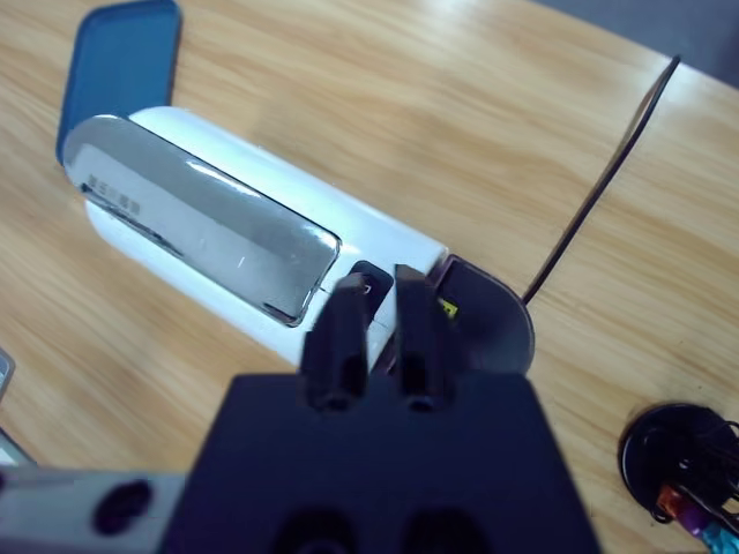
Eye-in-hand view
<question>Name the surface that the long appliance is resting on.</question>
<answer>a wood-grain tabletop</answer>
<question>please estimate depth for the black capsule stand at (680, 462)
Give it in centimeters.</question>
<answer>31.1</answer>
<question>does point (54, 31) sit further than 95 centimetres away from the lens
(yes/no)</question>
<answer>no</answer>
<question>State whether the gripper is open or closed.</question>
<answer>nearly closed, with a small gap</answer>
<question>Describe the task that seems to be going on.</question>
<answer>The gripper seems to be reaching over a white and black appliance, perhaps to operate it.</answer>
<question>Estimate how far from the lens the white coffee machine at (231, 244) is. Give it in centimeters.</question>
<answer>16.8</answer>
